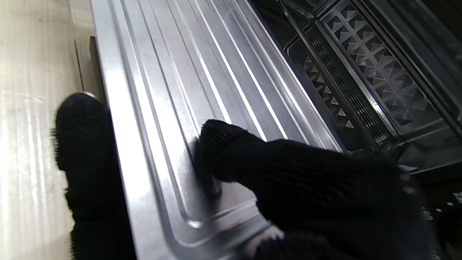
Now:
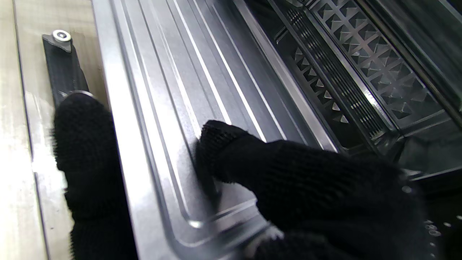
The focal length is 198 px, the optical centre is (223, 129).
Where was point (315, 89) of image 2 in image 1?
[323, 95]
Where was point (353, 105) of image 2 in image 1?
[359, 111]
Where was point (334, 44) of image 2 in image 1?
[342, 54]
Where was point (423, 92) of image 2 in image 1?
[425, 101]
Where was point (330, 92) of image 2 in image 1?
[336, 98]
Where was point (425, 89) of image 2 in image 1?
[426, 99]
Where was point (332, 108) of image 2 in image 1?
[339, 113]
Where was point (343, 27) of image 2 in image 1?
[351, 39]
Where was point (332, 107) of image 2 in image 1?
[339, 113]
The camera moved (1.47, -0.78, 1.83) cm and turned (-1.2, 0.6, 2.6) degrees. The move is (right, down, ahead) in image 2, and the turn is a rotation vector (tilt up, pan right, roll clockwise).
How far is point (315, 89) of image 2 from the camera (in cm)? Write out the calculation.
Same point in image 1: (323, 95)
Lens distortion: small
Corrected for the turn = (323, 95) rotated by (1.2, -0.6, -2.6) degrees = (319, 86)
Parallax in x = 319 - 315 = 4 px, too small to triangulate
Depth ≈ 28.2 cm
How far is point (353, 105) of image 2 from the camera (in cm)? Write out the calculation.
Same point in image 1: (359, 111)
Lens distortion: small
Corrected for the turn = (359, 111) rotated by (1.2, -0.6, -2.6) degrees = (355, 101)
Parallax in y = 101 - 105 = -4 px, too small to triangulate
Depth ≈ 25.5 cm
